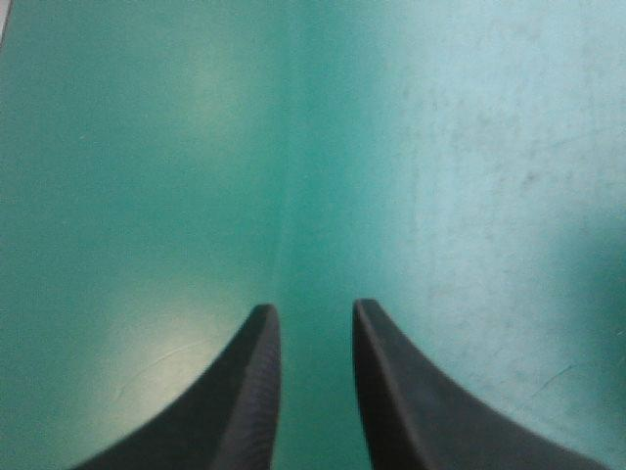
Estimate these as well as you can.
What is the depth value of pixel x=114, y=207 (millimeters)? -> 275 mm.
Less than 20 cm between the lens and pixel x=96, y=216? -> No.
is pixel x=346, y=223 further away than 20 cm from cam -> Yes.
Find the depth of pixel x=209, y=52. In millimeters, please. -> 291 mm.
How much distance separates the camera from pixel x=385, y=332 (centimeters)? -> 9.8 cm.
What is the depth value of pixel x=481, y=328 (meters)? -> 0.235 m.
